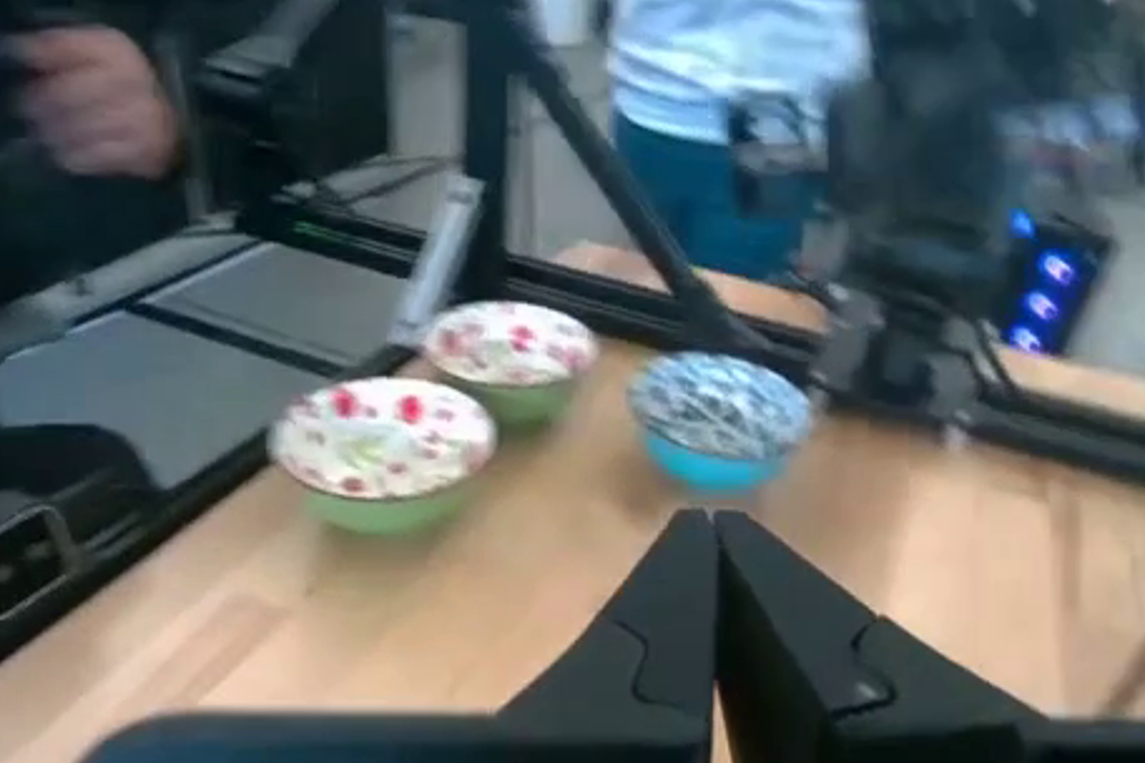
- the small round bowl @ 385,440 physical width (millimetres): 117
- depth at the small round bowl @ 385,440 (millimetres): 513
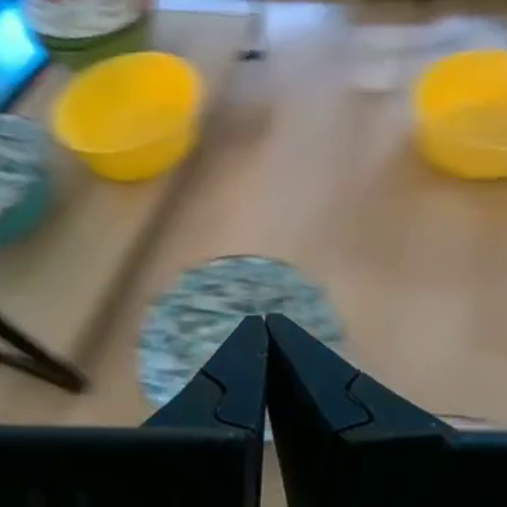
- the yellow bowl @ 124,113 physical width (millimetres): 114
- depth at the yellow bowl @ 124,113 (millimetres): 394
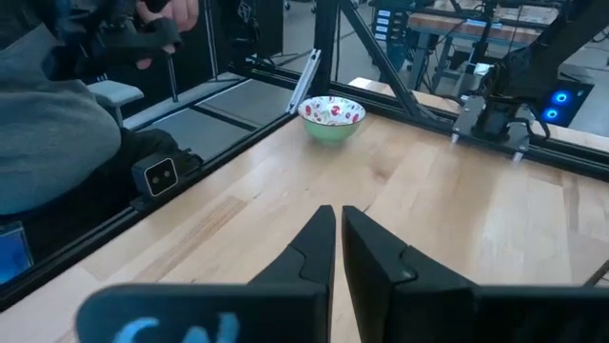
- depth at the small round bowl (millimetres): 675
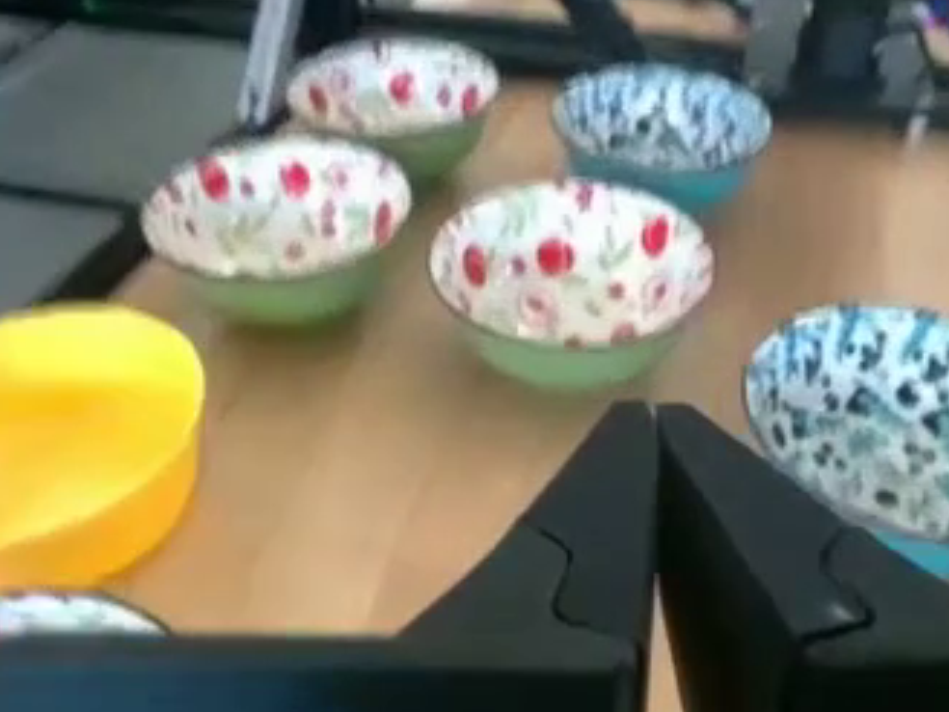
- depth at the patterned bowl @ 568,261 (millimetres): 458
